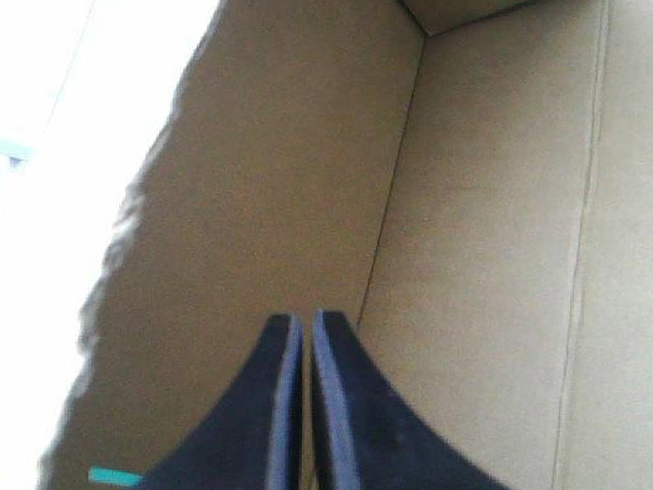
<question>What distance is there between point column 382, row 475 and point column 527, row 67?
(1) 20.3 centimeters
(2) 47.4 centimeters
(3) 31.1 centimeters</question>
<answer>(3)</answer>
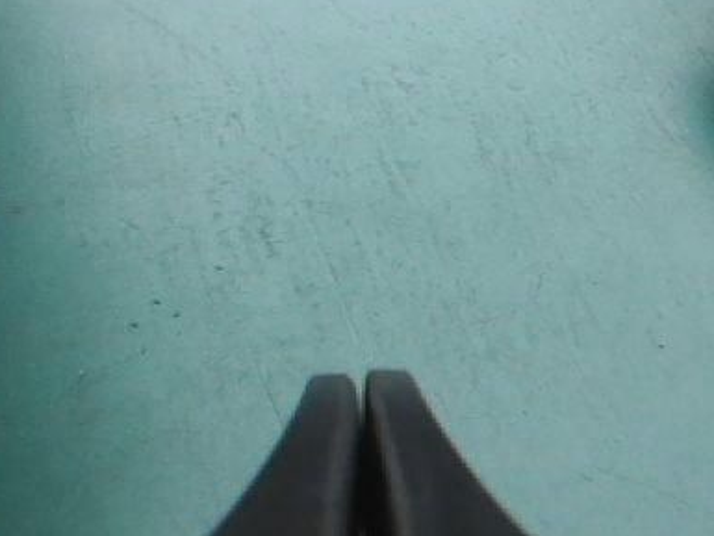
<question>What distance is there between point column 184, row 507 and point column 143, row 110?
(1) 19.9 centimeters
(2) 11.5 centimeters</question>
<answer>(1)</answer>
